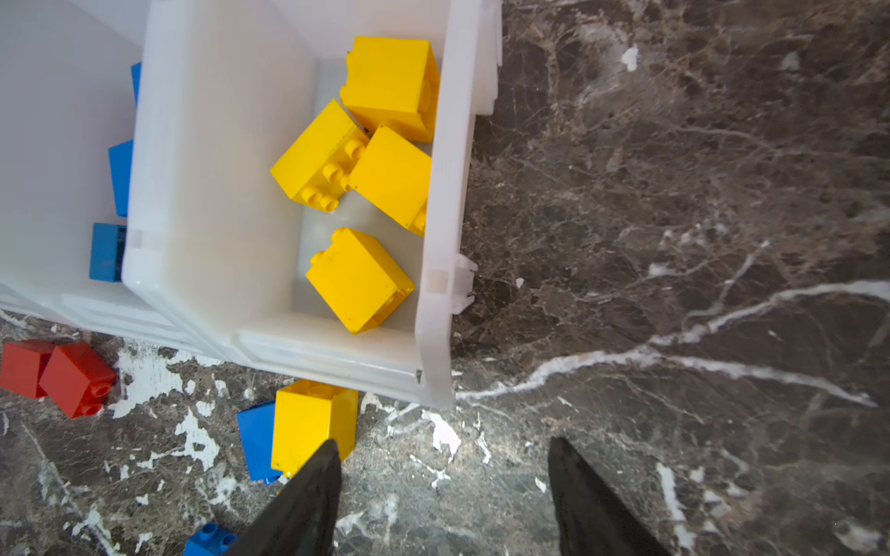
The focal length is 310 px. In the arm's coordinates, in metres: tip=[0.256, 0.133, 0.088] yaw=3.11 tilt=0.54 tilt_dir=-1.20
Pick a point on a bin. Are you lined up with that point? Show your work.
Bin: pixel (438, 241)
Spot straight below the gripper: (472, 380)
Offset right in the picture ≈ -0.001 m
Offset up in the picture ≈ 0.061 m
Picture right, in the arm's axes = (cos(yaw), sin(yaw)) = (cos(3.11), sin(3.11)) = (-1.000, 0.032)
Picture up, in the arm's axes = (-sin(yaw), cos(yaw)) = (-0.032, -1.000)
Move = offset right × picture right + offset up × picture up = -0.001 × (-1.000, 0.032) + 0.061 × (-0.032, -1.000) = (-0.001, -0.061) m
Goal = tip + move = (0.256, 0.133) + (-0.001, -0.061) = (0.255, 0.072) m
Length of the move = √((-0.001)² + (-0.061)²) = 0.061 m
Lined up (within 0.02 m)? 0.061 ≥ 0.02, so no
